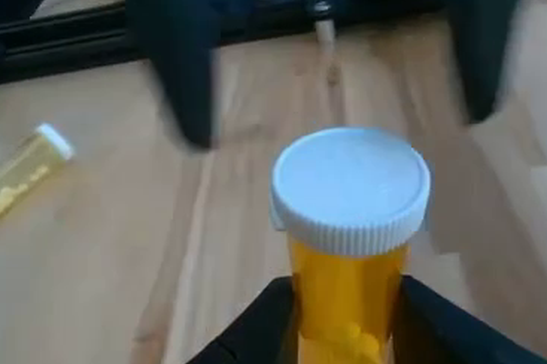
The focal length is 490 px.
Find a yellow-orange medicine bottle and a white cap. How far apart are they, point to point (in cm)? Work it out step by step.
Yellow-orange medicine bottle: at (45, 151), depth: about 30.3 cm
White cap: at (349, 173), depth: about 8.5 cm
Difference in the image plane: about 17.3 cm
Depth difference = 30.3 - 8.5 = 21.8 cm
Distance = sqrt(difference in the image plane^2 + depth difference^2) = sqrt(17.3^2 + 21.8^2) = 27.8 cm
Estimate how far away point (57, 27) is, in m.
0.423
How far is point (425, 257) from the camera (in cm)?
21.9
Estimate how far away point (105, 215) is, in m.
0.276
